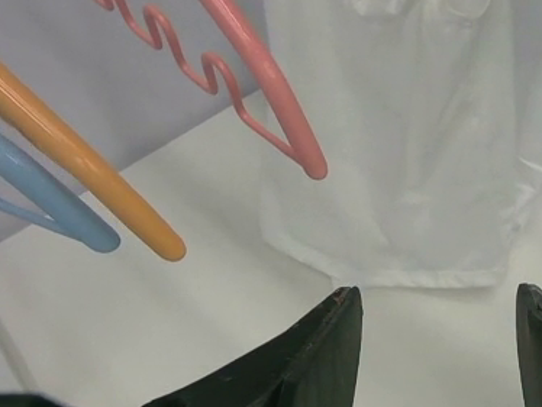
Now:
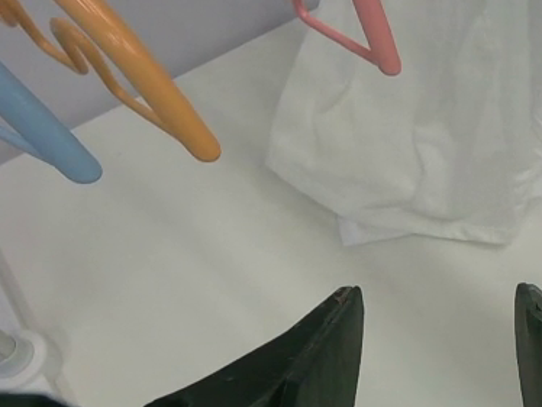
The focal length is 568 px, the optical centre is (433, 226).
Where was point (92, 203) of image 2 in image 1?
[90, 274]
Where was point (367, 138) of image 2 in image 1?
[353, 190]
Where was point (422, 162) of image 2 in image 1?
[408, 209]
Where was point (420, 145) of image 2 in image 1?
[405, 193]
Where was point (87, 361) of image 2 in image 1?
out of view
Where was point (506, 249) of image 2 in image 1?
[496, 286]
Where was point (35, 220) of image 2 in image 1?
[36, 296]
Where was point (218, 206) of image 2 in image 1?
[213, 267]
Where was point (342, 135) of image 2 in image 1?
[329, 189]
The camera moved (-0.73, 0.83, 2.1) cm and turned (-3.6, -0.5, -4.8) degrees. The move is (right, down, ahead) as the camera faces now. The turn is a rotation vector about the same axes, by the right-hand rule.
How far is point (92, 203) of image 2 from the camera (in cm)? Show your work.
In image 1: (90, 274)
Lens distortion: small
With the camera's turn undone = (90, 274) rotated by (3.6, 0.5, 4.8) degrees = (96, 210)
Parallax in y = 210 − 203 = 7 px, too small to triangulate
Estimated depth ≈ 61.4 cm
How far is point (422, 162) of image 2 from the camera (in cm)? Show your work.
In image 1: (408, 209)
Lens distortion: small
With the camera's turn undone = (408, 209) rotated by (3.6, 0.5, 4.8) degrees = (416, 171)
Parallax in y = 171 − 162 = 9 px, too small to triangulate
Estimated depth ≈ 61.3 cm
